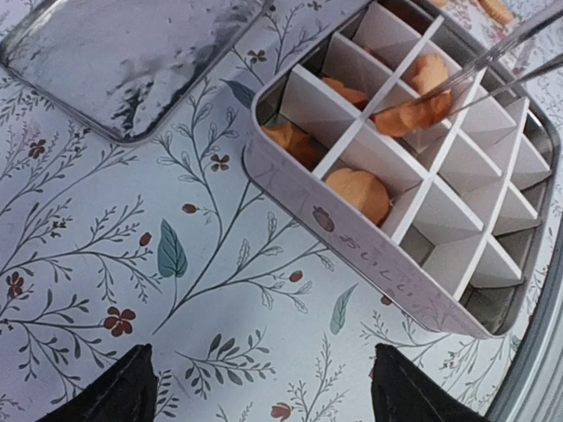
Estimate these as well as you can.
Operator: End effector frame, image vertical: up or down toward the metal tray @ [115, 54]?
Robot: up
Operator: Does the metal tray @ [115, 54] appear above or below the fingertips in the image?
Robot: above
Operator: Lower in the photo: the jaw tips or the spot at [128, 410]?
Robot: the spot at [128, 410]
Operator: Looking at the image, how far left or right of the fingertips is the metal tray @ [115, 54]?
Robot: left 4.2 inches
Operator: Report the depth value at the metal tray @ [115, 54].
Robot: approx. 7.7 inches
